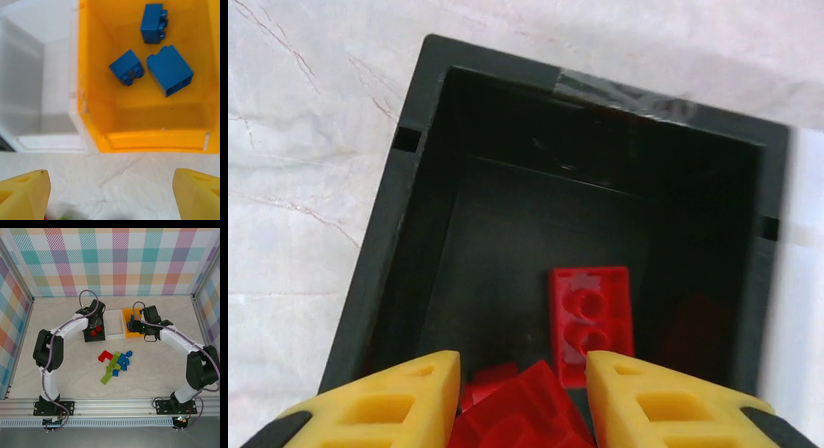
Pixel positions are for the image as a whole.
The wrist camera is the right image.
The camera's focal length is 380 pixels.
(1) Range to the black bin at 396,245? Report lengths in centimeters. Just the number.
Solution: 10.2
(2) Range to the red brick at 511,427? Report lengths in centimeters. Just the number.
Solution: 9.3
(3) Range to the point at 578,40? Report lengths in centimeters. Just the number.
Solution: 20.0
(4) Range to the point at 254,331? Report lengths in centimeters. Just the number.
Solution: 16.7
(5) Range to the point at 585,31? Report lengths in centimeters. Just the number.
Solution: 20.1
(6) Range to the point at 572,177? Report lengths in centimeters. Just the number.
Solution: 17.9
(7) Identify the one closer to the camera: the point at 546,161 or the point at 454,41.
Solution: point at 454,41
